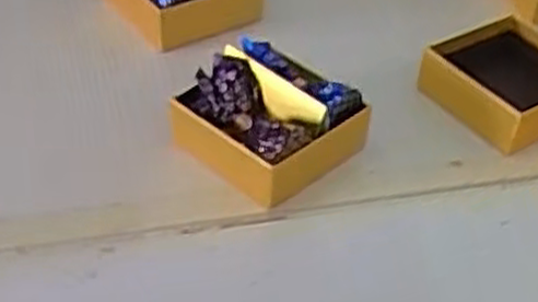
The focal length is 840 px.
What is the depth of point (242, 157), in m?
0.479
